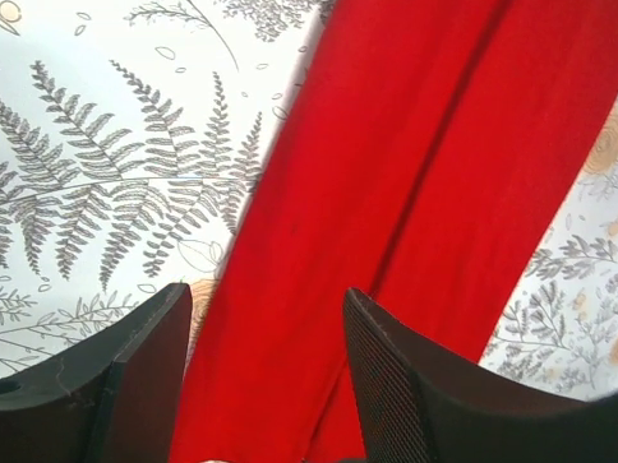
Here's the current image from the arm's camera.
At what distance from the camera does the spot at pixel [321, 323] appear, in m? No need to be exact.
0.28 metres
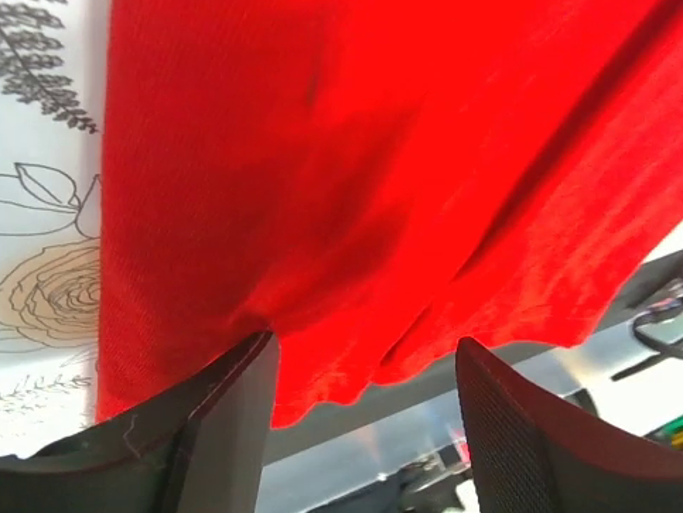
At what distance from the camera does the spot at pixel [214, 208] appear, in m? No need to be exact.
0.10 metres
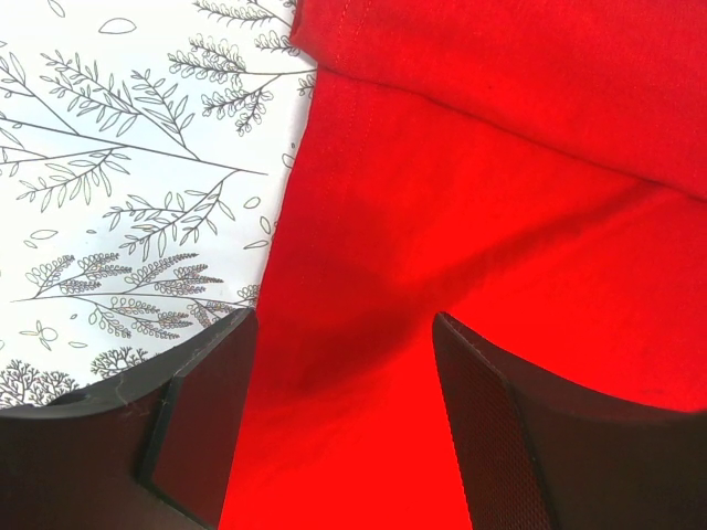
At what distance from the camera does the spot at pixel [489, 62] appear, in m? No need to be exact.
0.15 metres
